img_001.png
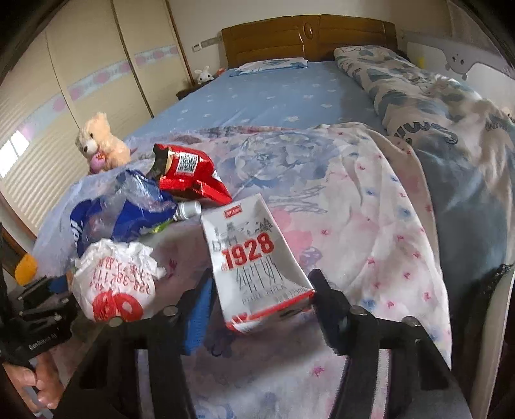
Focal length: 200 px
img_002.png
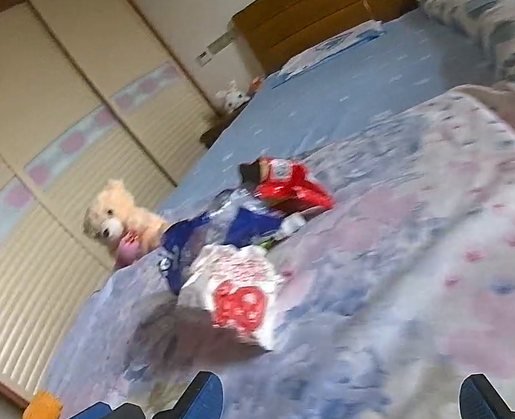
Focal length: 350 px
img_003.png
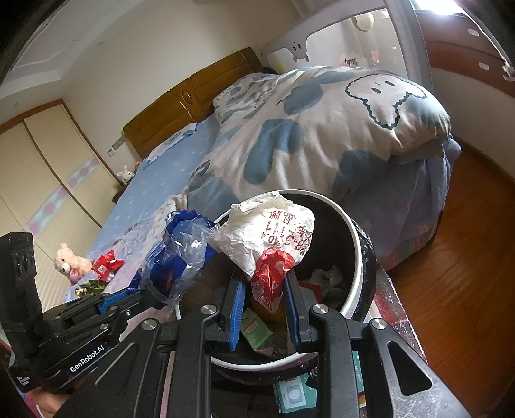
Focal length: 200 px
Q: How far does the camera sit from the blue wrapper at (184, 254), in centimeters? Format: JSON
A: {"value_cm": 15.2}
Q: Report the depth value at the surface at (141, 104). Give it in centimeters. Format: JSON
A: {"value_cm": 173.4}
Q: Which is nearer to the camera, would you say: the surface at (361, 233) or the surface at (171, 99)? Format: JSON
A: {"value": "surface at (361, 233)"}
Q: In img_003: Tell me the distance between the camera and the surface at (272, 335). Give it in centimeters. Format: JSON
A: {"value_cm": 21.0}
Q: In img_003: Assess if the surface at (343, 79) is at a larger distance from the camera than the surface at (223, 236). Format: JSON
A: {"value": true}
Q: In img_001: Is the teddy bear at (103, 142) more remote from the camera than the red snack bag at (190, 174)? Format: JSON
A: {"value": true}
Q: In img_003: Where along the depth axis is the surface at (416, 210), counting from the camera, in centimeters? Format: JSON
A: {"value_cm": 39.0}
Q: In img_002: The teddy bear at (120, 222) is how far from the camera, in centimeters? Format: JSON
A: {"value_cm": 67.1}
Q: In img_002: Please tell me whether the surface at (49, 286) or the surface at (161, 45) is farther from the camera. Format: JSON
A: {"value": "surface at (161, 45)"}
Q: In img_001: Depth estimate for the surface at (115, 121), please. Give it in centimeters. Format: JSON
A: {"value_cm": 118.0}
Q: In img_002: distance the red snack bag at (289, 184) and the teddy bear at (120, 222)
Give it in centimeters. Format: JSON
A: {"value_cm": 48.4}
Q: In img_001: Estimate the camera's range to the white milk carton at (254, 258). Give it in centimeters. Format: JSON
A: {"value_cm": 11.1}
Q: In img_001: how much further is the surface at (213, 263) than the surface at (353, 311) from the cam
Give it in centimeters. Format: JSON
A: {"value_cm": 4.1}
